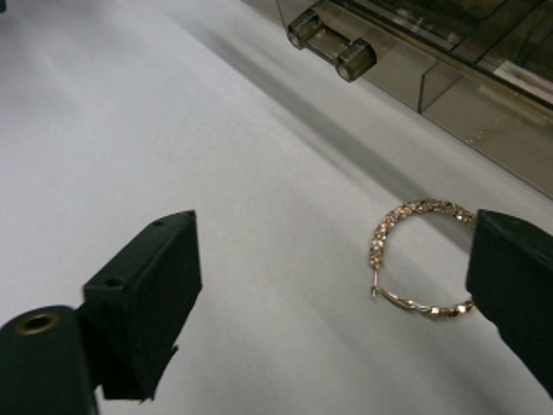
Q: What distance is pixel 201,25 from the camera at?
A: 228 mm.
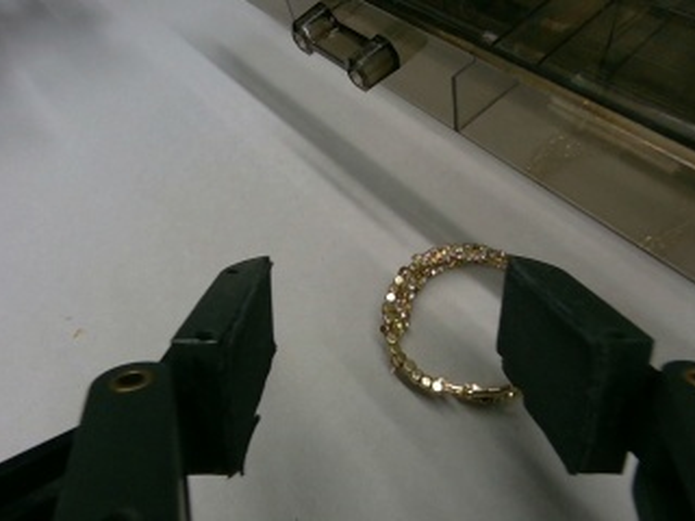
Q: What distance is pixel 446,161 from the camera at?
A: 161 mm.
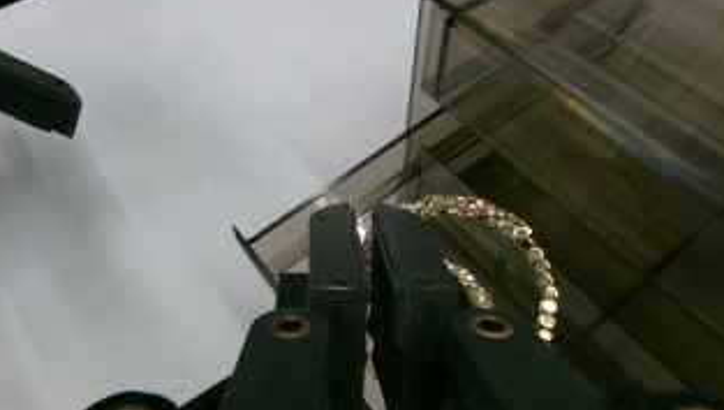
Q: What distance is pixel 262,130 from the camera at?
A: 245 mm.
